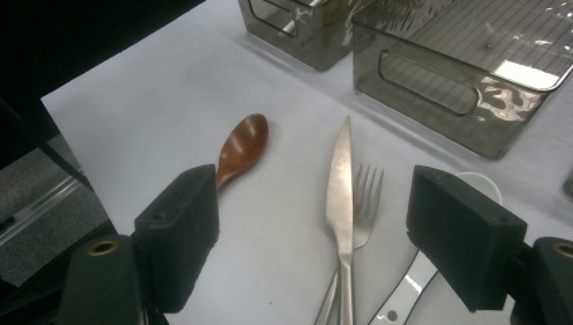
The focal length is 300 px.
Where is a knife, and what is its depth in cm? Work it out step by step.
Pixel: (339, 191)
Edge pixels: (327, 220), (352, 220)
Span in the image = 352 - 327 = 25 px
Real span ~ 1.8 cm
Depth = focal length * real span / span in the image = 300 * 1.8 / 25 = 21.6 cm
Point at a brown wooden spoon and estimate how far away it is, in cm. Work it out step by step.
Pixel: (243, 146)
Edge pixels: (226, 142), (255, 162)
Span in the image = sqrt((255 - 226)**2 + (162 - 142)**2) = 35 px
Real span ~ 3.4 cm
Depth = focal length * real span / span in the image = 300 * 3.4 / 35 = 29.1 cm
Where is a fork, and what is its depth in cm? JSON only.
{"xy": [366, 199], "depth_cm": 23.8}
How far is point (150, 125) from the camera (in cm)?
33.6
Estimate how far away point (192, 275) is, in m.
0.076
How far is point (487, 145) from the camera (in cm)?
22.7
